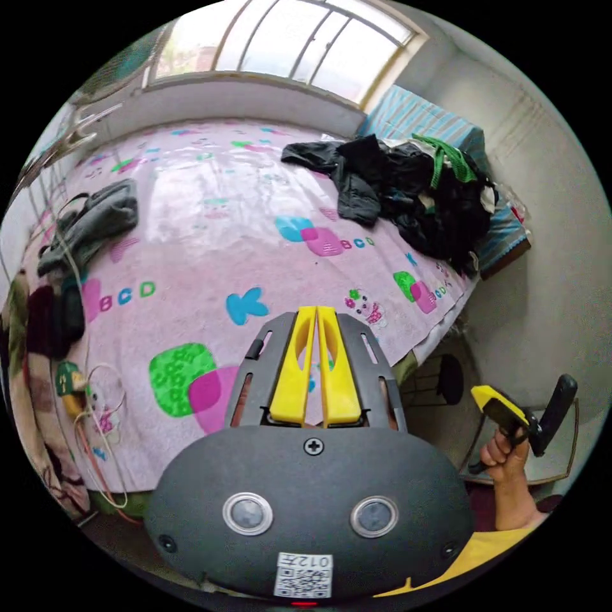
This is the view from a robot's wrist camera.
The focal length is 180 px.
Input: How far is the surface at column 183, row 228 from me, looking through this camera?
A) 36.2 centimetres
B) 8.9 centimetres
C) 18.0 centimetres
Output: A
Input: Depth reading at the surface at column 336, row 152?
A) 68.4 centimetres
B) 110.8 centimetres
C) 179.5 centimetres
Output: A
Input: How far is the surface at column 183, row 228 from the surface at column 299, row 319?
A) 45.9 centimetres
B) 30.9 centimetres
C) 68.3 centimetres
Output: A
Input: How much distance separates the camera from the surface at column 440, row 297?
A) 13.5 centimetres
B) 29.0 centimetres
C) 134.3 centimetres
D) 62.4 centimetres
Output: D
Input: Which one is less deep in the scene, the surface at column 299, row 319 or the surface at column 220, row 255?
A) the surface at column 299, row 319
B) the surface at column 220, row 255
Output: A
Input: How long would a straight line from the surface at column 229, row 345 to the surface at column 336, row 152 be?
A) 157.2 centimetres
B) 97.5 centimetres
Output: B
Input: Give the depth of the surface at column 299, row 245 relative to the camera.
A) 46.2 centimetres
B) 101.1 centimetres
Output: A
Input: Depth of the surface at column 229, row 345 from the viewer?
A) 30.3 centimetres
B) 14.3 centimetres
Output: A
